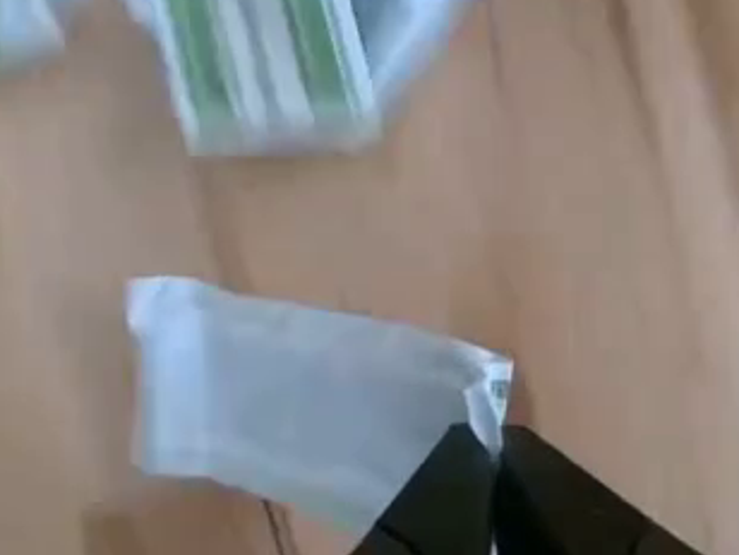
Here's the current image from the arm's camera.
**The spot at 145,154 — depth? Use a full sentence.**
Looking through the camera, the spot at 145,154 is about 5.9 inches away.

**How far back from the lens is the spot at 104,166? Use a full sentence.**
The camera sees the spot at 104,166 at a depth of 5.9 inches.

**What distance is there between the spot at 567,154 and the spot at 104,166? Use a full sentence.**
Measured in 3D, the distance from the spot at 567,154 to the spot at 104,166 is 3.4 inches.

**Tell me the distance from the viewpoint to the spot at 697,210. Use a full sentence.**
In camera coordinates, the spot at 697,210 has a depth of 5.4 inches.

**Estimate the camera's range to the spot at 421,3. Use a full sentence.**
The range from the camera to the spot at 421,3 is 5.7 inches.

